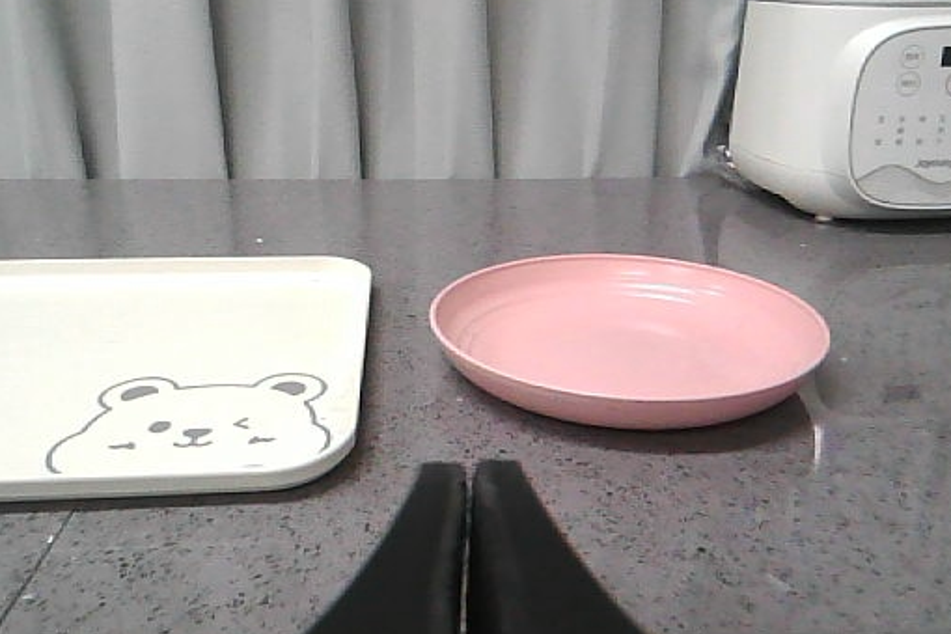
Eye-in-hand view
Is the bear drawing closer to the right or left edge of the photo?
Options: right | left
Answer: left
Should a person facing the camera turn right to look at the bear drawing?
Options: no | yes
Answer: yes
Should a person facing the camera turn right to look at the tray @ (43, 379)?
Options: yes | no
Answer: yes
